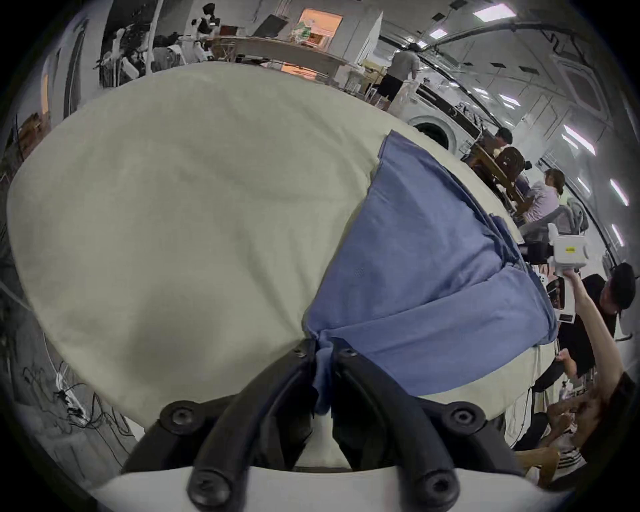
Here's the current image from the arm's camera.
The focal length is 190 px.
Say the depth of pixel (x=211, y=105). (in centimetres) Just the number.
18.0
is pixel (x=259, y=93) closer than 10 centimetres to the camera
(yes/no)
No.
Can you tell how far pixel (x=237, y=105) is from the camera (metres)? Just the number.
0.200
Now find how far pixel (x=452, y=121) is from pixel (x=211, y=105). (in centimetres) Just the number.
144.0
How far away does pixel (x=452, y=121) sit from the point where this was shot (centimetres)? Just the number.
86.7
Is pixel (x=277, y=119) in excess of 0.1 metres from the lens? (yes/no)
Yes.
